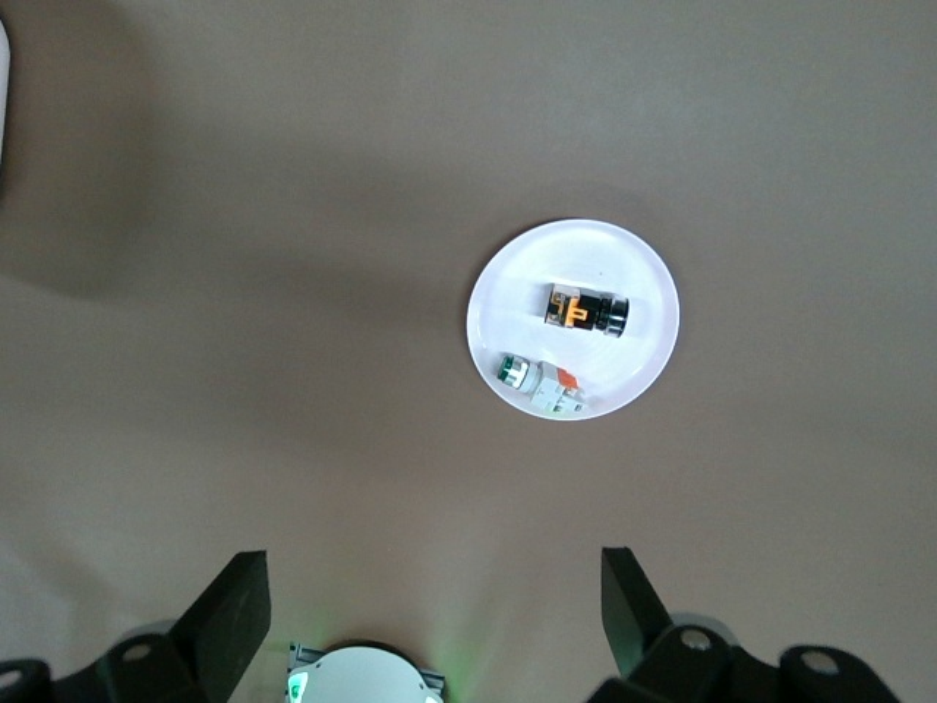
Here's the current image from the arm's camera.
The camera depth at the plate located at (593, 255) is four hundred eighty-nine millimetres.
The width of the plate located at (593, 255) is one hundred eighty-five millimetres.
